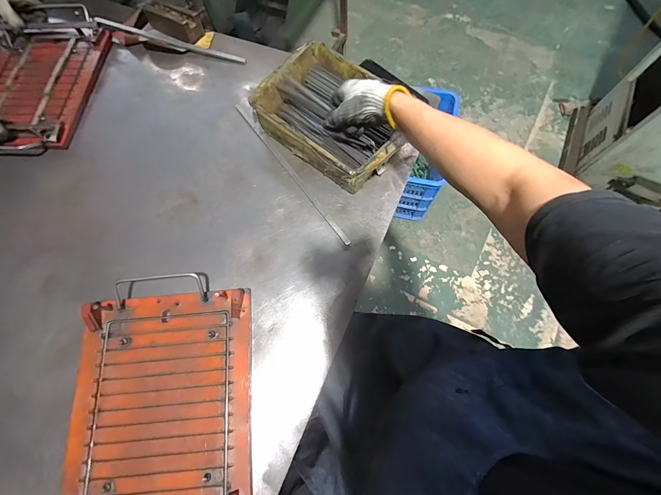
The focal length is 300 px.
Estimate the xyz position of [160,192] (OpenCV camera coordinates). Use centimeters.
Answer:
(-30.9, -10.1, 54.2)

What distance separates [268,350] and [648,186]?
137.3 centimetres

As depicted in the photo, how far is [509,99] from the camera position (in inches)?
55.16

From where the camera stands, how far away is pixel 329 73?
0.554m

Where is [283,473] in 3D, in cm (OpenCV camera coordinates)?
(-6.4, 30.7, 40.6)

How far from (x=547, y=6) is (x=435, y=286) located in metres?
1.642

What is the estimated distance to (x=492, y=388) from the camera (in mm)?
237

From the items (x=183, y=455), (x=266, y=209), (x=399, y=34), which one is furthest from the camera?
(x=399, y=34)

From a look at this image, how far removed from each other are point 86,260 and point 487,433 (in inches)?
23.32

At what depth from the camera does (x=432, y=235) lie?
4.032ft

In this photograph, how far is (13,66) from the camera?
0.640 m

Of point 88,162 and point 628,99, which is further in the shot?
point 628,99

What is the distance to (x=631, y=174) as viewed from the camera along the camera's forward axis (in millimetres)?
1034

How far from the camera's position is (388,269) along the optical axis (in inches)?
46.84

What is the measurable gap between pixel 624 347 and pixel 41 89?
0.960 m

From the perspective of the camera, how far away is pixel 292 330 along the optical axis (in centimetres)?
46.1

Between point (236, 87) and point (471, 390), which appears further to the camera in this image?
point (236, 87)

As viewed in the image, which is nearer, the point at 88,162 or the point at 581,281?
the point at 581,281

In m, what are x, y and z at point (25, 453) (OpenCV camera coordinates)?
(-0.421, 0.284, 0.412)

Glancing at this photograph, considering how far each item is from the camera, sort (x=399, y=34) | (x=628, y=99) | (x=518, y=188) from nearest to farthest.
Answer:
(x=518, y=188) → (x=628, y=99) → (x=399, y=34)

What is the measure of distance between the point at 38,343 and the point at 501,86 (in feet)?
6.083

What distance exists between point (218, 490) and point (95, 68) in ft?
2.677

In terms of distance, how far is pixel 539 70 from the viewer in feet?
4.687
